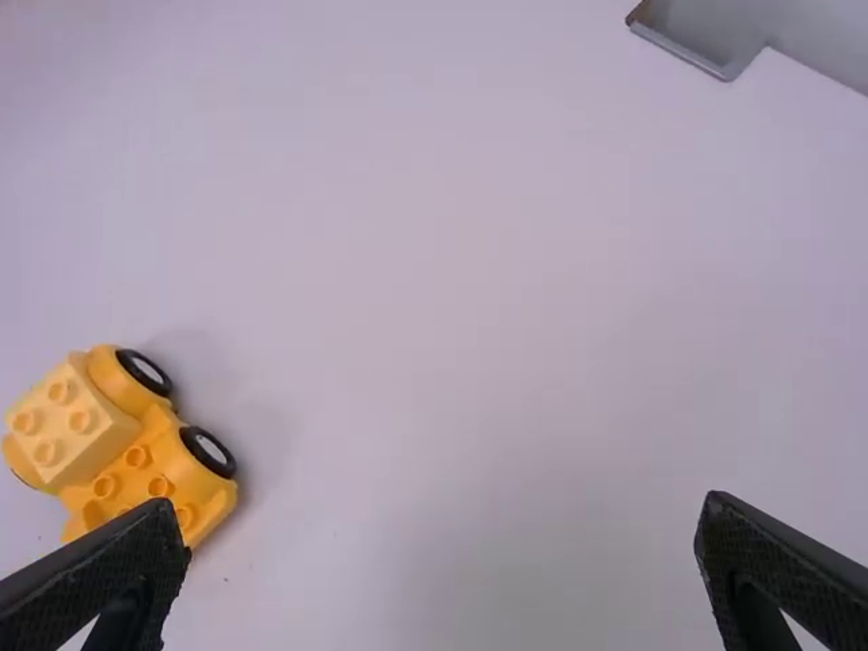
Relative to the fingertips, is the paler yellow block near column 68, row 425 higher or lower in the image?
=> higher
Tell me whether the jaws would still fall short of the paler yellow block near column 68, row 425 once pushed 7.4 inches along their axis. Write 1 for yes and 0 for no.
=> 0
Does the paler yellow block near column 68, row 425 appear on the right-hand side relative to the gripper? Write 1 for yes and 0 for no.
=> 0
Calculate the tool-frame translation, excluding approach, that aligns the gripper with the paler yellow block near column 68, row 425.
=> left: 5.4 inches, down: 1.7 inches
